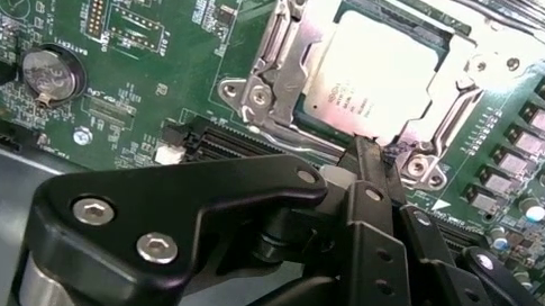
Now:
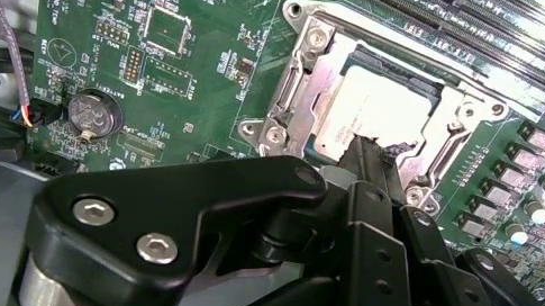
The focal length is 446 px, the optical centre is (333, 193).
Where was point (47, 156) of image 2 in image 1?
[2, 125]
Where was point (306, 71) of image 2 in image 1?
[294, 19]
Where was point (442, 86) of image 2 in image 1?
[450, 35]
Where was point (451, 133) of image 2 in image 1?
[460, 92]
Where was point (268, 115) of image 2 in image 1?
[251, 72]
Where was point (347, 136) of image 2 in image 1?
[342, 96]
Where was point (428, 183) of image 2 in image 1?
[434, 151]
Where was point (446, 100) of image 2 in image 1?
[455, 52]
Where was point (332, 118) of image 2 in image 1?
[324, 75]
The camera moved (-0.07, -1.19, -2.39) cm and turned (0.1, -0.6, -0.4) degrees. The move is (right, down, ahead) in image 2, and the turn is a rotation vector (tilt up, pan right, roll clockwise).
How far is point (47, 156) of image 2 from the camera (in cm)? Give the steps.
Same point in image 1: (2, 125)
Lens distortion: small
Without the rotation = (2, 125) rotated by (-0.1, 0.6, 0.4) degrees = (10, 124)
Shift in x = 10 - 47 = -37 px
Pixels from centre = 10 - 333 = -323 px
Depth = (focal length · move right - pixels from centre · move ahead) / shift = (446 · (-0.07) - (-323) · (-2.39)) / (-37) = (-31.22 - 771.97) / (-37) = -803.19 / (-37) = 21.7 cm
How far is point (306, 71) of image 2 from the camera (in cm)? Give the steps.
Same point in image 1: (294, 19)
Lens distortion: small
Without the rotation = (294, 19) rotated by (-0.1, 0.6, 0.4) degrees = (300, 20)
Shift in y = 20 - 71 = -51 px
Pixels from centre = 20 - 193 = -173 px
Depth = (focal length · move down - pixels from centre · move ahead) / shift = (446 · (-1.19) - (-173) · (-2.39)) / (-51) = (-530.74 - 413.47) / (-51) = -944.21 / (-51) = 18.5 cm
